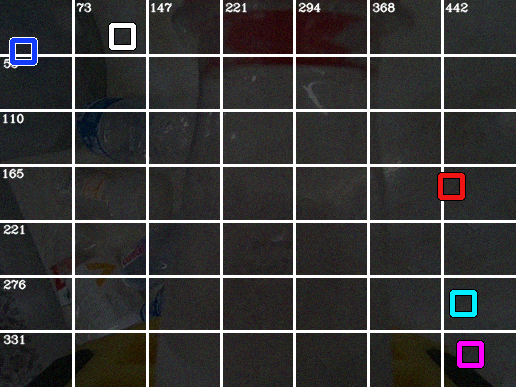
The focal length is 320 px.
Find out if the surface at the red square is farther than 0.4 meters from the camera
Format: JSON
{"value": false}

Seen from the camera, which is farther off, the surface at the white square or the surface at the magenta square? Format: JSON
{"value": "surface at the white square"}

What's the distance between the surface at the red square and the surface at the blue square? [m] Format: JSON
{"value_m": 0.378}

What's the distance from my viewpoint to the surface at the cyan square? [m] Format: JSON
{"value_m": 0.218}

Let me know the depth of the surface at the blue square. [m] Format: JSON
{"value_m": 0.292}

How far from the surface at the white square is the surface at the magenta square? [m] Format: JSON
{"value_m": 0.431}

